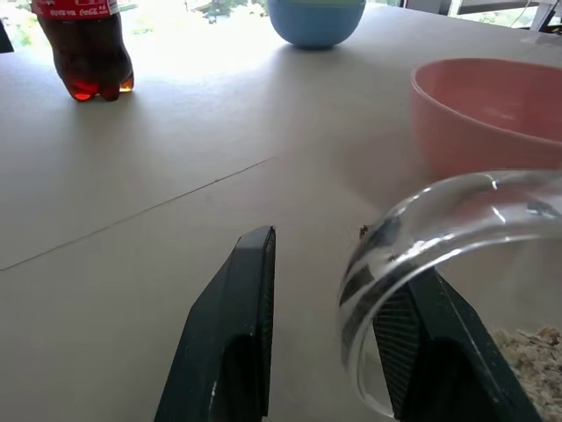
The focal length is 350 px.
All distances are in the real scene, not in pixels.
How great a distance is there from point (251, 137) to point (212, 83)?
12.7 centimetres

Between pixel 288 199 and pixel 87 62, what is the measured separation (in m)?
0.219

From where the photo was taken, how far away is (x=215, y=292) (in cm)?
7.0

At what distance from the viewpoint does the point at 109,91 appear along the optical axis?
312 millimetres

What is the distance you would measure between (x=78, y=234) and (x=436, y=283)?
181 millimetres

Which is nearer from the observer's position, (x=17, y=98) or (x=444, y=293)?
(x=444, y=293)

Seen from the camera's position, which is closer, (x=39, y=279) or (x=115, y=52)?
(x=39, y=279)

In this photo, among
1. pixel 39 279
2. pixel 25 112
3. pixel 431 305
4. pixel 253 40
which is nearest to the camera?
pixel 431 305

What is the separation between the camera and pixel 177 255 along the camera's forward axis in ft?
0.574

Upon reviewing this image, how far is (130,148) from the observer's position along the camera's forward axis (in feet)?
0.844

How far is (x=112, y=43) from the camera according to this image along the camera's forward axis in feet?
0.946

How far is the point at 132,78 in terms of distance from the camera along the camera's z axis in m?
0.329

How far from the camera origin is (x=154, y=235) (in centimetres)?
18.7

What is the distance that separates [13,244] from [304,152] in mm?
183

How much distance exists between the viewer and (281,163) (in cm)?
24.1

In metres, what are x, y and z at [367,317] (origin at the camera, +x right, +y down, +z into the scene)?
(0.018, 0.023, 0.076)

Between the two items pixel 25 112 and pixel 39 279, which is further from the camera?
pixel 25 112

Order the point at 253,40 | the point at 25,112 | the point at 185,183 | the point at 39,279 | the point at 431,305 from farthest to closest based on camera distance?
the point at 253,40, the point at 25,112, the point at 185,183, the point at 39,279, the point at 431,305

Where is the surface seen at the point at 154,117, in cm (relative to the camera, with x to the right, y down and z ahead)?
(-11.3, -8.2, 30.0)

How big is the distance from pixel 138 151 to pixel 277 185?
111 millimetres

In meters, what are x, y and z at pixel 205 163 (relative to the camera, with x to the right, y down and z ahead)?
(-0.054, -0.033, 0.240)

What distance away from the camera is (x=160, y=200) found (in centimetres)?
20.7

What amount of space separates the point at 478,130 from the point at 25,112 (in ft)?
1.174
